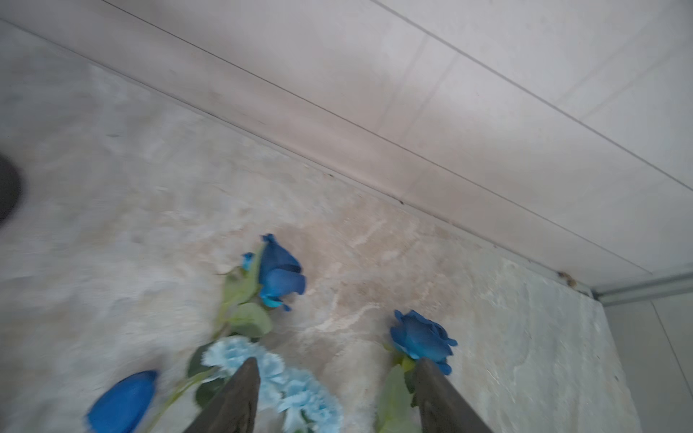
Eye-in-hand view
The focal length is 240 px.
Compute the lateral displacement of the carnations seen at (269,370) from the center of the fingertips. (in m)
left 0.061 m

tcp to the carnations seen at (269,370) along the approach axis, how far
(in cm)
7.4 cm

